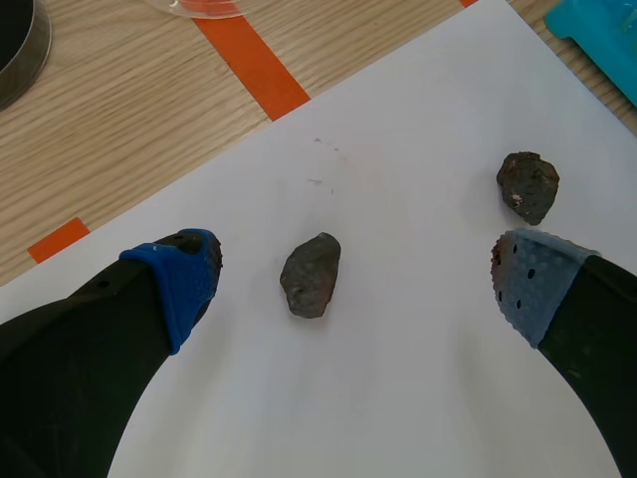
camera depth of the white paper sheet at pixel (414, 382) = 14.1 cm
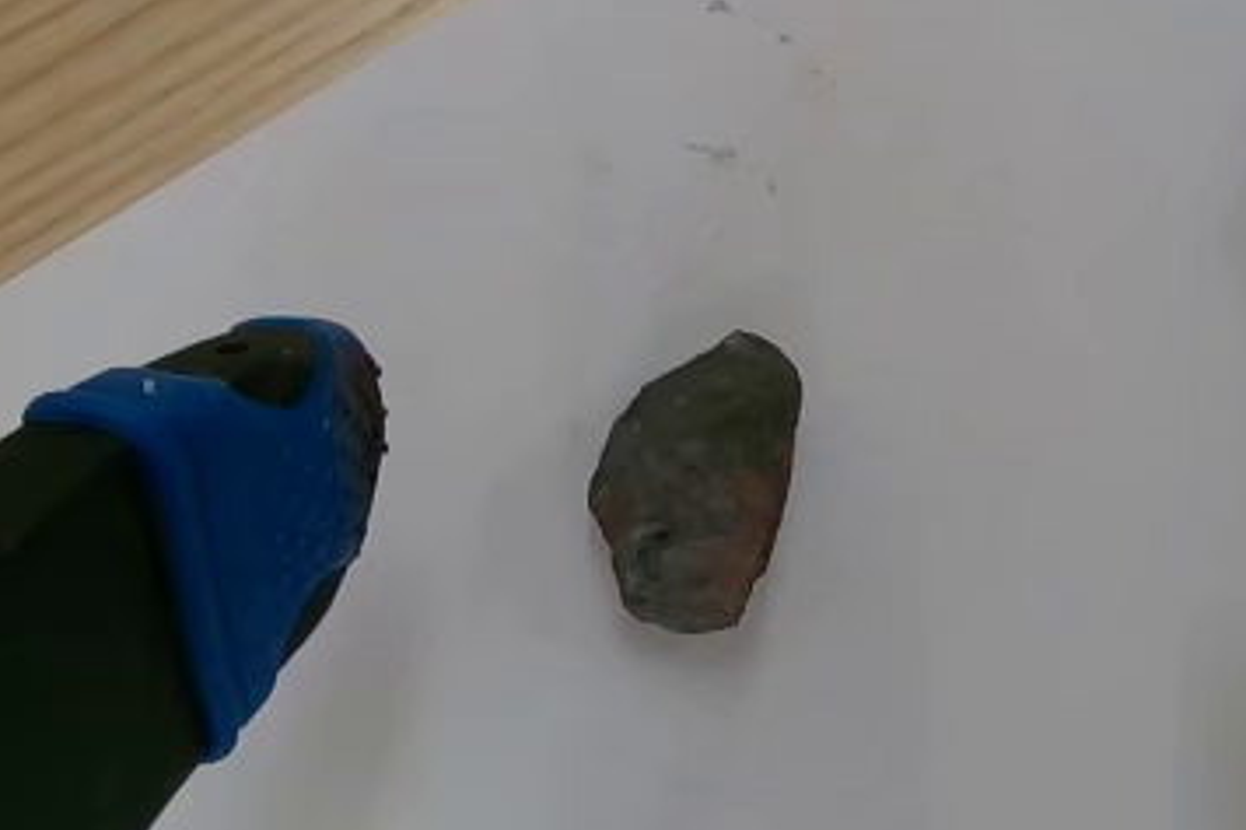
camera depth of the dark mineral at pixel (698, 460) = 12.9 cm
